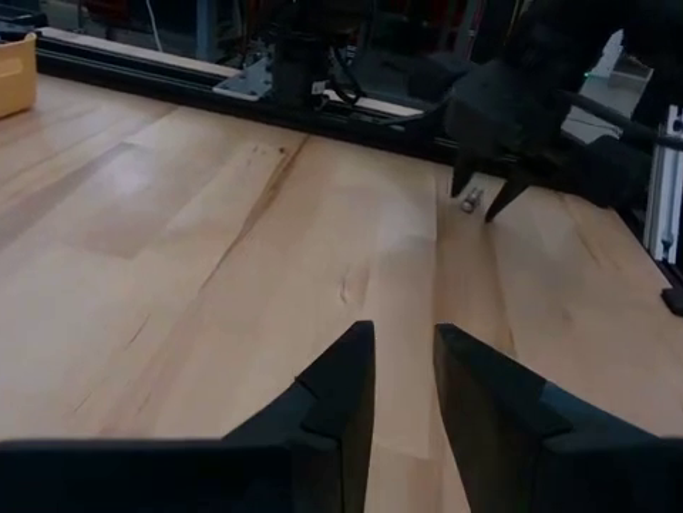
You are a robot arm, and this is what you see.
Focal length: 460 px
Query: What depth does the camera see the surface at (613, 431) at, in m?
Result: ~0.057 m
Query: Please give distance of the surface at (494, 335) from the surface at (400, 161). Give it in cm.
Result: ~25.1 cm
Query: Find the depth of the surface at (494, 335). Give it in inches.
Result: ~10.7 in
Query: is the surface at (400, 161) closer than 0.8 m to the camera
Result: Yes
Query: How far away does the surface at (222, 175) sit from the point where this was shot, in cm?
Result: ~38.2 cm
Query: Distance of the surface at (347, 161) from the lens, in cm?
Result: ~45.1 cm
